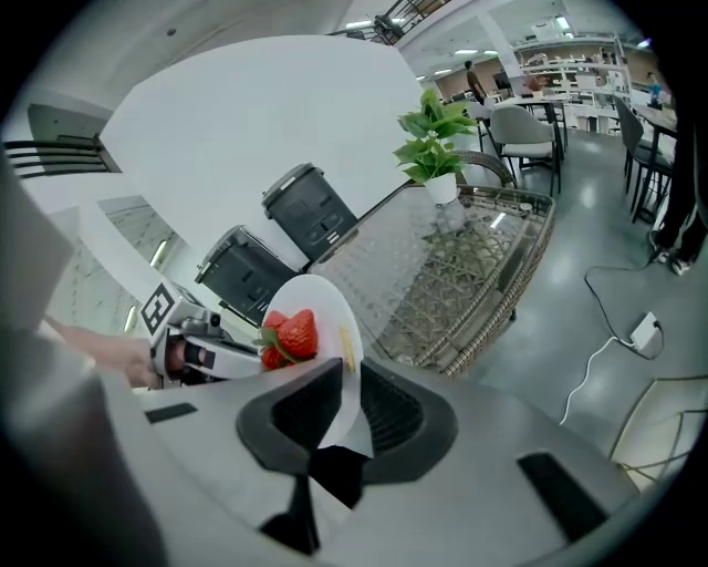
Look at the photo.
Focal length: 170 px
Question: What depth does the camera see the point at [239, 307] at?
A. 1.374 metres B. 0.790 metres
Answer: A

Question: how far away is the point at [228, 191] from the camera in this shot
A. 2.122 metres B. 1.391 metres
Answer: B

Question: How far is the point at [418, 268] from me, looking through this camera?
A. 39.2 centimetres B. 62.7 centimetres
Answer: A

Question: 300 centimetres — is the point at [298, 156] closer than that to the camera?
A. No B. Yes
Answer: B

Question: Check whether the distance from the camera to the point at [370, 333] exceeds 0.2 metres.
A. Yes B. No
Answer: A

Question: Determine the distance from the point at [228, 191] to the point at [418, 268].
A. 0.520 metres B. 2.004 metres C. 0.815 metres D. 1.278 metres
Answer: B

